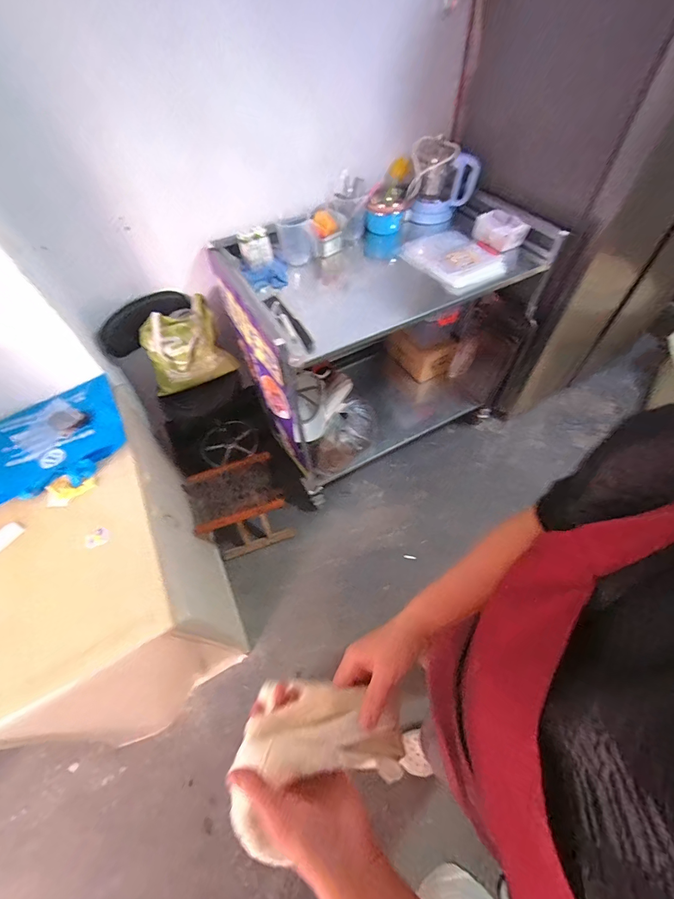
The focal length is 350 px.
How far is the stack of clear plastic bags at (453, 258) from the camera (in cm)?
118.9
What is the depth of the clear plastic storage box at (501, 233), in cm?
117.1
